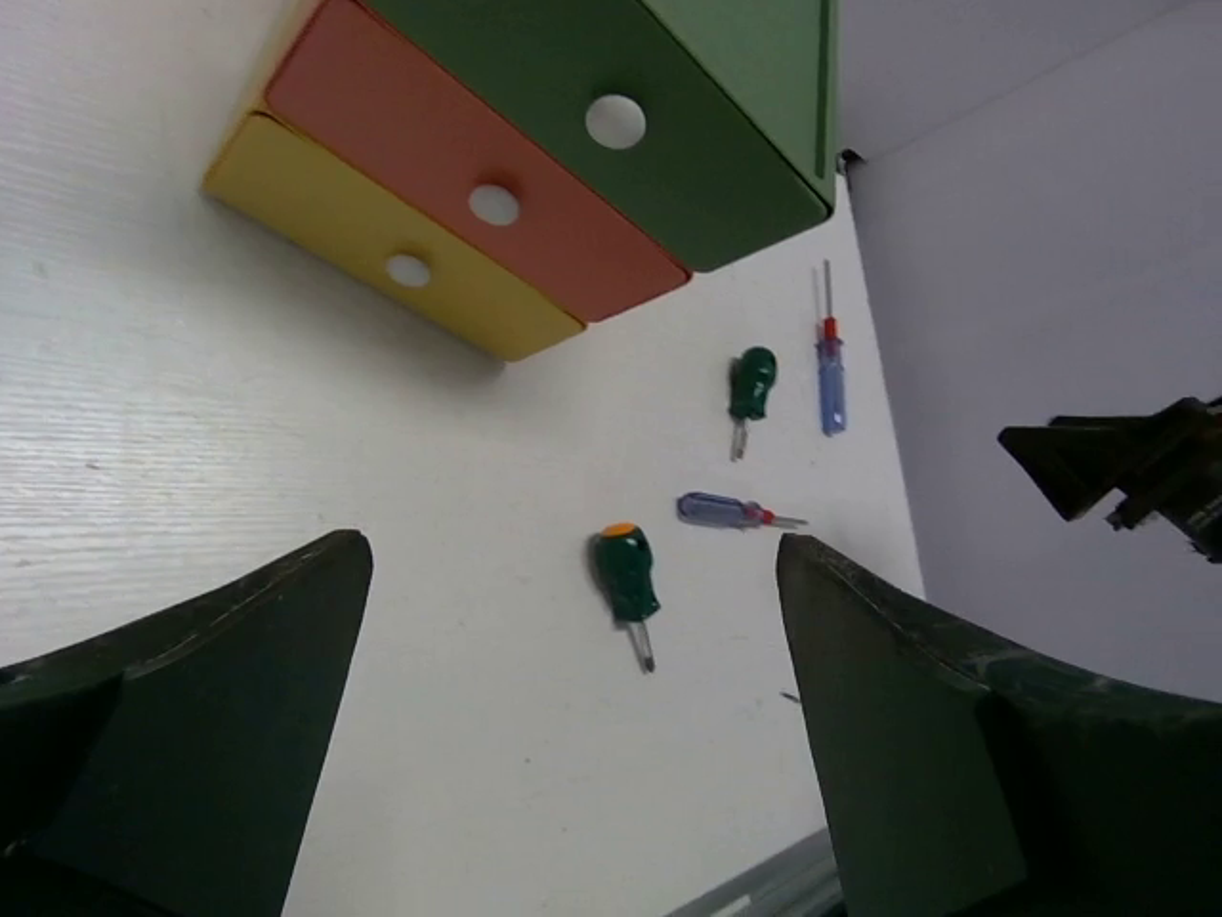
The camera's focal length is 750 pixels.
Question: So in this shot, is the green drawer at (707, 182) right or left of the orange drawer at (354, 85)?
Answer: Right

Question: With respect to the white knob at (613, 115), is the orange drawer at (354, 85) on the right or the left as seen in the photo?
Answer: Left

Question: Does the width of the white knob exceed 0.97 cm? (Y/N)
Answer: Y

